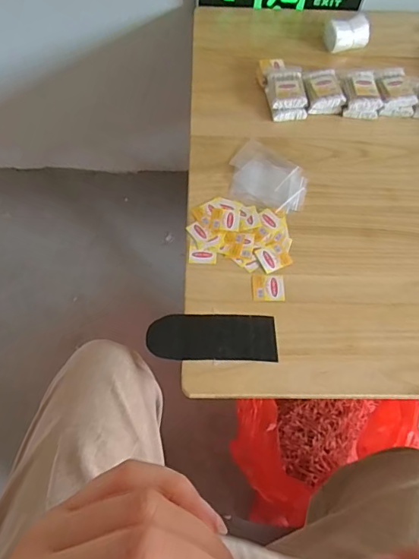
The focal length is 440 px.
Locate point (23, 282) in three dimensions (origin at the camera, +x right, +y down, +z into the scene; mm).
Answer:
(-490, 7, 1159)

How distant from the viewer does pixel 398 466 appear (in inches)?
21.67

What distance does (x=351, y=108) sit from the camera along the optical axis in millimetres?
733

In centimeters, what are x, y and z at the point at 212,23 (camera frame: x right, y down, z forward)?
(0.7, -49.9, 85.7)

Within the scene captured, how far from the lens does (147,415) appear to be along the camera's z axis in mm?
561

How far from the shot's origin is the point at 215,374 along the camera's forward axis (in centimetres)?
55.7

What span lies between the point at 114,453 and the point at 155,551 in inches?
15.43

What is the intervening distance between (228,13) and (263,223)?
0.505 m

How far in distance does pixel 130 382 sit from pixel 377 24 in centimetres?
81.8

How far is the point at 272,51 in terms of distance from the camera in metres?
0.858

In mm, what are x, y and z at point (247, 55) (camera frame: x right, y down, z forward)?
(72, -427, 837)

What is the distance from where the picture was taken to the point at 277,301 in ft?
1.971

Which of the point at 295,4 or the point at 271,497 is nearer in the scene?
the point at 271,497

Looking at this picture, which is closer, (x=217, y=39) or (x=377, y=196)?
(x=377, y=196)

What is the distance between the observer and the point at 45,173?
129.8 cm

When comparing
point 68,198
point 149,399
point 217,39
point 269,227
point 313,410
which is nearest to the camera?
point 149,399

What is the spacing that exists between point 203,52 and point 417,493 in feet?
2.553

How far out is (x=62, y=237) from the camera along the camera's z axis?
122.8 cm

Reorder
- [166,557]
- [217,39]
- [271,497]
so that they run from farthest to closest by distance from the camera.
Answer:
[217,39] > [271,497] > [166,557]

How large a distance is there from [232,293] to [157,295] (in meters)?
0.582

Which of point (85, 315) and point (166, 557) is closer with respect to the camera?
point (166, 557)

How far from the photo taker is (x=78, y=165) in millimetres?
1308

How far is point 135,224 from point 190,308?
27.46 inches
